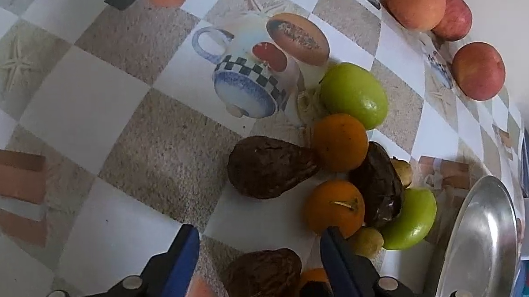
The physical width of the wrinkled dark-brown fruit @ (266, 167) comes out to 3 cm.
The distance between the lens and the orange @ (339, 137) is 15 cm.
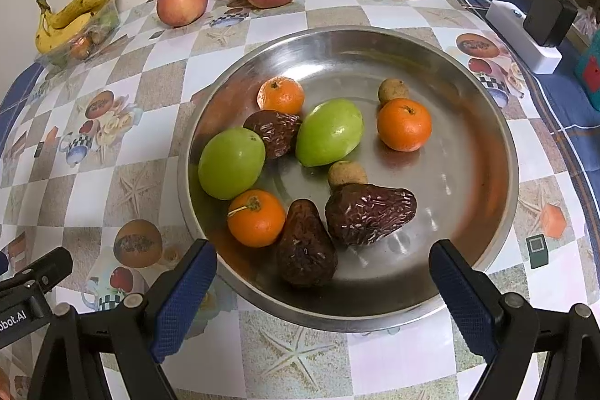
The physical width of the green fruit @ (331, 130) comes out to 5 cm.
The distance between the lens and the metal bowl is 18 cm.
